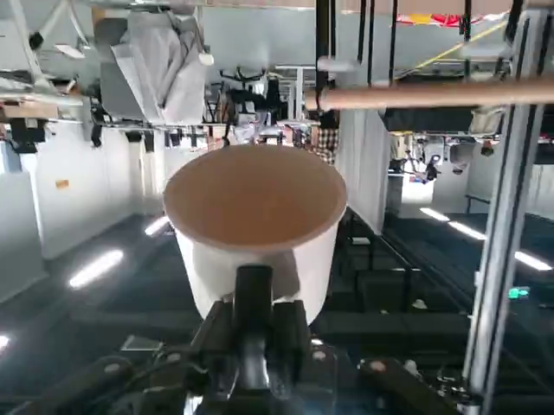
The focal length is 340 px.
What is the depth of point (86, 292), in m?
4.856
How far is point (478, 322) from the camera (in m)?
0.644
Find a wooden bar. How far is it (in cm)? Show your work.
Position in the image: (433, 94)
Opposite edges: (436, 83), (437, 107)
Apparent size = sqrt((437 - 436)^2 + (107 - 83)^2) = 24 px
True size ≈ 1.4 cm
Distance = focal length * true size / apparent size = 340 * 1.4 / 24 = 19.8 cm
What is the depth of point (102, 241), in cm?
640.1
